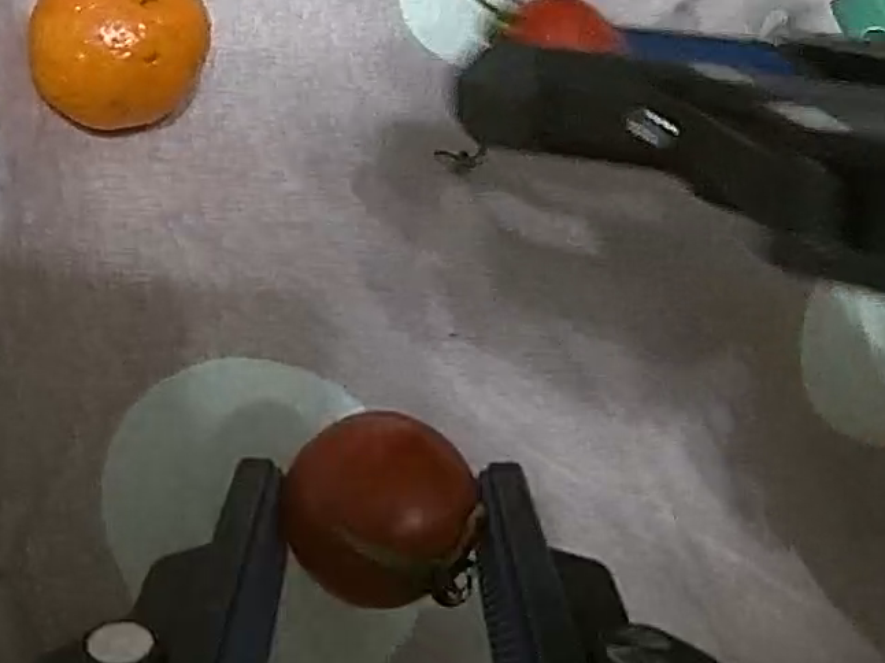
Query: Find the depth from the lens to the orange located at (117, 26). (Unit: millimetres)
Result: 169 mm or so.
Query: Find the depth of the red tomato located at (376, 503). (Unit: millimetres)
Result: 105 mm or so.
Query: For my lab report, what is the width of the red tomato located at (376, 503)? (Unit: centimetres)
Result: Something like 2.7 cm.
